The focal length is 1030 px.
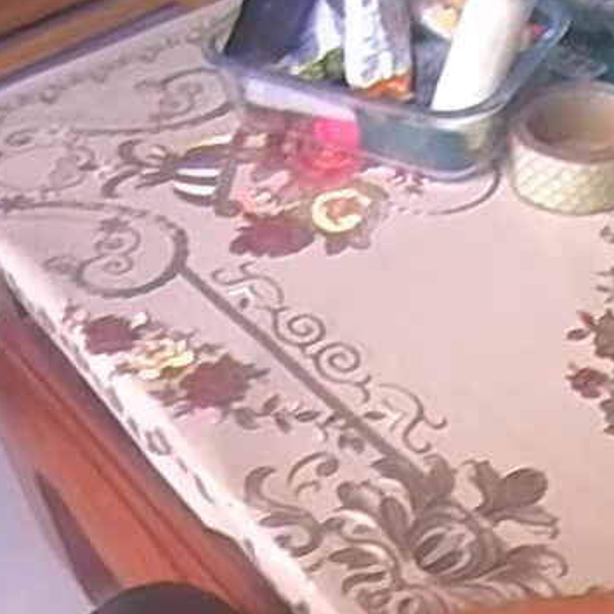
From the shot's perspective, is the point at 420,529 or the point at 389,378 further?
the point at 389,378

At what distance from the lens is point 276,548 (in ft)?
1.52

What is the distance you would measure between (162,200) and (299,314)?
0.485 feet

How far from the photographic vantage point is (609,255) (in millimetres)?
576

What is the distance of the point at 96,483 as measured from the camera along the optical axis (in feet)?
2.44

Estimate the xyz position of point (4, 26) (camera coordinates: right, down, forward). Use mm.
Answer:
(-535, -497, 1844)

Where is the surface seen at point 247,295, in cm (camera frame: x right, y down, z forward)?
(-3.3, -0.7, 58.3)

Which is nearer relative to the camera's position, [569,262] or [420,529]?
[420,529]

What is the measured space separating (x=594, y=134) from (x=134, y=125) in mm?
312

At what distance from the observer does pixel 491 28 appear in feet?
1.90

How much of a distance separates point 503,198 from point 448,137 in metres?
0.05

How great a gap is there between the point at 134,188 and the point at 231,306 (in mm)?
140

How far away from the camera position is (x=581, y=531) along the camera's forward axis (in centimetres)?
45.2

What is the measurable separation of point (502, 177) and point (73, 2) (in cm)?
139.2

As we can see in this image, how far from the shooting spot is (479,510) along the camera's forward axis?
465 mm

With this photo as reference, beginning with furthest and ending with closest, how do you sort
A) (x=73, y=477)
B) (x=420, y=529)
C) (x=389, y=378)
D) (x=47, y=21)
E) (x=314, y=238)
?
(x=47, y=21)
(x=73, y=477)
(x=314, y=238)
(x=389, y=378)
(x=420, y=529)

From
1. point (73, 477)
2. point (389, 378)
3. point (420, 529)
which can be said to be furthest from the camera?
point (73, 477)

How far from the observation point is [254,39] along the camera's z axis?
700 mm

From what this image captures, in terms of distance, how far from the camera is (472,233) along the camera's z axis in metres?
0.60

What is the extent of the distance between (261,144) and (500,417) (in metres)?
0.28

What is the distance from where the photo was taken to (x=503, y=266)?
1.891ft

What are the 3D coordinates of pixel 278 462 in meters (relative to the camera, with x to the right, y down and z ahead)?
(-0.013, 0.073, 0.494)

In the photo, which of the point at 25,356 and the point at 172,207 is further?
the point at 25,356
